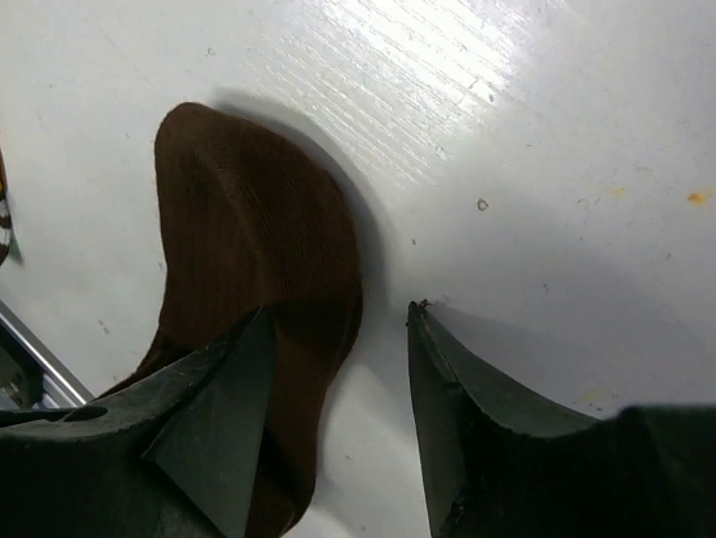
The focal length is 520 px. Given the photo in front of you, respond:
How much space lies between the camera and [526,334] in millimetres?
132

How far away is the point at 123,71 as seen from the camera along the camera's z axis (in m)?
0.167

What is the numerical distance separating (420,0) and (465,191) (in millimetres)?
43

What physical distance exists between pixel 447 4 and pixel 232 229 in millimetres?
89

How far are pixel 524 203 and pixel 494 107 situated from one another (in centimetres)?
2.2

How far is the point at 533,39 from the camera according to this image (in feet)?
0.324

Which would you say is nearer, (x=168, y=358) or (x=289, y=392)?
(x=289, y=392)

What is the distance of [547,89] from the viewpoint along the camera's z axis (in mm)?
102

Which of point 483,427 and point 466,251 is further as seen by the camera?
point 466,251

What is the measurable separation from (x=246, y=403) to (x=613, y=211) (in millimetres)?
89

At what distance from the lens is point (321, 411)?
19.8cm

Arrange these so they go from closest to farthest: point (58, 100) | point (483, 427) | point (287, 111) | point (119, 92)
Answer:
point (483, 427) < point (287, 111) < point (119, 92) < point (58, 100)

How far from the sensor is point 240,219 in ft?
0.461

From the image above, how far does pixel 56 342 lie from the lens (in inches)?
12.51

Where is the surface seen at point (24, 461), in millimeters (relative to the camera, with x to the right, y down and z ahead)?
(-30, 17, 46)

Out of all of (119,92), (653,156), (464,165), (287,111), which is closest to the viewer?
(653,156)

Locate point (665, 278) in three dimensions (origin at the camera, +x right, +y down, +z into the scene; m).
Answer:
(0.064, 0.002, 0.107)

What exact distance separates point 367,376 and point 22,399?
0.333 meters

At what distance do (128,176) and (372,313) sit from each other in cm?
10.9

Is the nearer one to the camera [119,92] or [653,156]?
[653,156]

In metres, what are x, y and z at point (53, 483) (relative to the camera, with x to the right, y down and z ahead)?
(-0.030, 0.021, 0.050)

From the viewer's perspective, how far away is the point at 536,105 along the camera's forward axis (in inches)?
4.11

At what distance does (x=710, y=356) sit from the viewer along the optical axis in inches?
4.33
